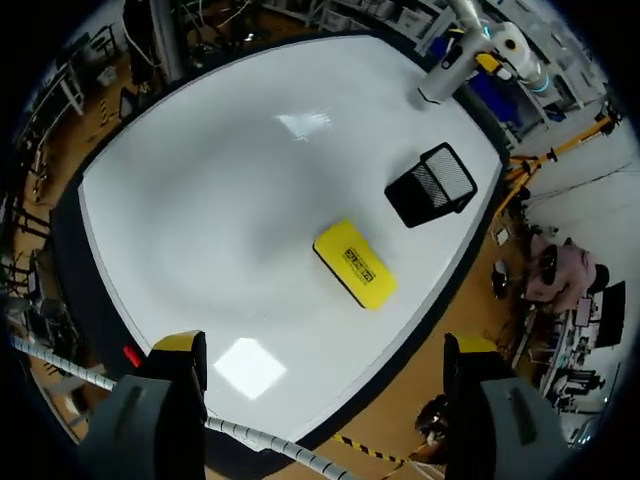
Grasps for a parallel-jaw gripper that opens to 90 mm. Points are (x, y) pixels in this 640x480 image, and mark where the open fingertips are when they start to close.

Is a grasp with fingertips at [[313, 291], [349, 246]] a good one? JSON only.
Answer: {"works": false, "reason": "finger_hits_object"}

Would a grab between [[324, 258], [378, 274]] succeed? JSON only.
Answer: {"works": false, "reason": "too_narrow"}

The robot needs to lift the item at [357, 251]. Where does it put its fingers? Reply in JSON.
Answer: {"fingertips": [[327, 287], [372, 244]]}

